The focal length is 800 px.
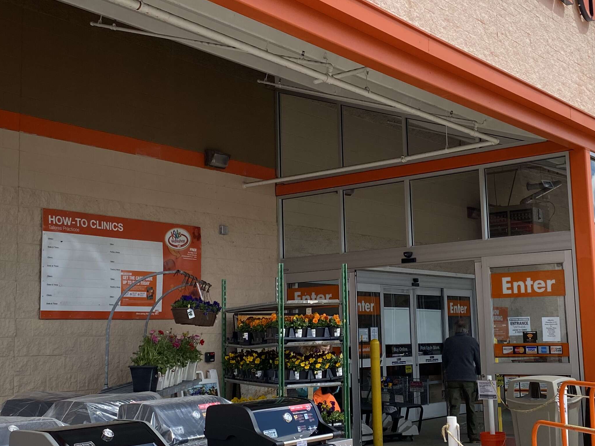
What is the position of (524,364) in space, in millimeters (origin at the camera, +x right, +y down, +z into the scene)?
(2609, 1621, 9076)

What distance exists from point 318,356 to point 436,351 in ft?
18.8

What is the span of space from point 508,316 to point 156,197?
14.4ft

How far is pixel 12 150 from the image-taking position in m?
8.22

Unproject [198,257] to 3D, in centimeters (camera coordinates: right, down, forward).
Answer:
(-122, 43, 1004)

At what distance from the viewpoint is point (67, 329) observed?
8.49 meters

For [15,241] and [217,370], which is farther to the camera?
[217,370]

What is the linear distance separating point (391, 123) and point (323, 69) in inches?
123

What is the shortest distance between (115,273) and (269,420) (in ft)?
15.2

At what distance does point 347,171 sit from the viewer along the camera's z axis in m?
10.3

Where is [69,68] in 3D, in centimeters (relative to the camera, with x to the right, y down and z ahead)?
(-249, -168, 888)

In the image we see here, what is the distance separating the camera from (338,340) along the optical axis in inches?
304

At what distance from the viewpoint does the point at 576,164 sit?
30.5 ft

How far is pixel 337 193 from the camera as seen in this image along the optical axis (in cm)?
1099

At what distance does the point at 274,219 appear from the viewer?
442 inches

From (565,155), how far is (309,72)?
12.5ft

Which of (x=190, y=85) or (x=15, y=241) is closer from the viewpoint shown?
(x=15, y=241)

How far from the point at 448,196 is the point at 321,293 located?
6.77 feet

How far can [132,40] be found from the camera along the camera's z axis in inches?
377

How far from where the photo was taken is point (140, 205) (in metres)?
9.45

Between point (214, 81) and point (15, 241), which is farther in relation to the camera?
point (214, 81)
